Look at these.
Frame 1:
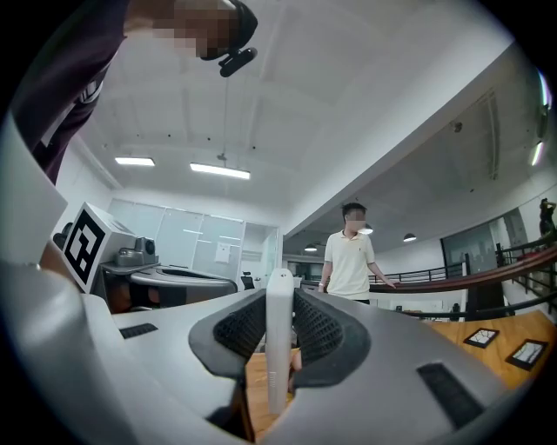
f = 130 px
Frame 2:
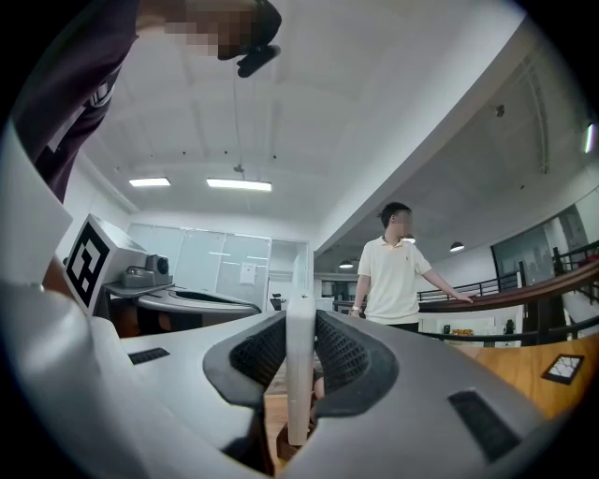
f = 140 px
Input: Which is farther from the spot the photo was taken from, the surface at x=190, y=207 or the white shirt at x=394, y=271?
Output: The surface at x=190, y=207.
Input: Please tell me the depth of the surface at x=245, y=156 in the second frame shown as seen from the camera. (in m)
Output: 2.86 meters.
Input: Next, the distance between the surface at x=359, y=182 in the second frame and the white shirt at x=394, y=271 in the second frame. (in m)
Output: 1.45 meters.
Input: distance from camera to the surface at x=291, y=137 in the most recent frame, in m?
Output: 2.45 meters.
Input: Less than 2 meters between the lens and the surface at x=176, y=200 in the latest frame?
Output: Nope.
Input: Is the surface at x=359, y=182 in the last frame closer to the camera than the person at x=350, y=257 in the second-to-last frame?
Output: Nope.
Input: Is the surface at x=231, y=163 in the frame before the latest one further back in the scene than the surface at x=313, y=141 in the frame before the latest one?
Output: Yep.
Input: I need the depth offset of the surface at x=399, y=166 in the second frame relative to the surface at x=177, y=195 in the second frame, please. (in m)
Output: -2.25 meters.
